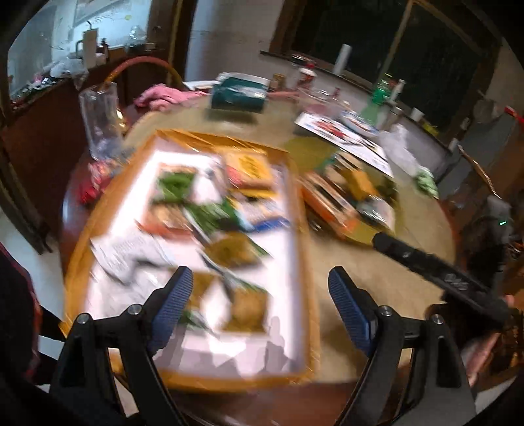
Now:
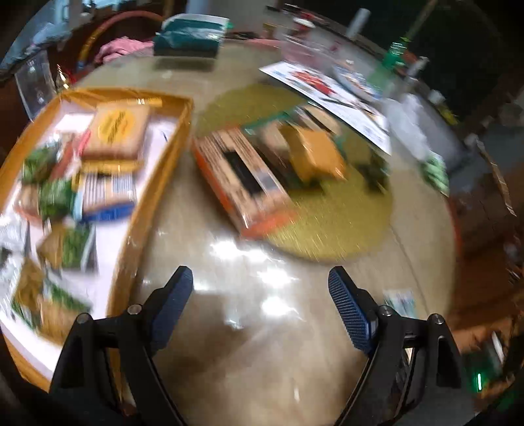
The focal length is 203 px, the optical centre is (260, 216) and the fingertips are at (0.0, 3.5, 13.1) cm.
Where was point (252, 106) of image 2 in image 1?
[306, 154]
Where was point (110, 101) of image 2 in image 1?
[221, 146]
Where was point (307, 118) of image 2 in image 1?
[344, 161]
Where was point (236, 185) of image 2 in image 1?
[330, 205]
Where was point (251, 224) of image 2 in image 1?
[344, 226]
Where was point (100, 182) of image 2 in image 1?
[254, 204]
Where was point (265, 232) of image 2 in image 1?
[351, 231]
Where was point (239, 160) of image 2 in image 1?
[324, 190]
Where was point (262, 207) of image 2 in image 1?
[347, 216]
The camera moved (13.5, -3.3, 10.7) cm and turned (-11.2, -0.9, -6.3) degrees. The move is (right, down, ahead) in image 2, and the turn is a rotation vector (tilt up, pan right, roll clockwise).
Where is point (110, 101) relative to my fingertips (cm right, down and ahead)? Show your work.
Match in image 1: (221, 146)
Lens distortion: too large to triangulate
Estimated depth ≈ 16.8 cm
Right of the camera ≈ -18.5 cm
Down from the camera ≈ -14.3 cm
Offset = (right, down, depth) - fingertips = (-18.5, -14.3, 16.8) - (0.0, 3.5, 13.1) = (-18.5, -17.8, 3.7) cm
If I closed now, would that point be between the fingertips? no
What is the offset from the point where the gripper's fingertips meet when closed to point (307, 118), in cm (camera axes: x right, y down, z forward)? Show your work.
Match in image 1: (344, 161)
Lens distortion: too large to triangulate
Estimated depth ≈ 26.1 cm
Right of the camera ≈ 6.8 cm
Down from the camera ≈ -14.1 cm
Offset = (right, down, depth) - fingertips = (6.8, -14.1, 26.1) - (0.0, 3.5, 13.1) = (6.8, -17.6, 13.0) cm
If I closed now, would that point be between the fingertips? no
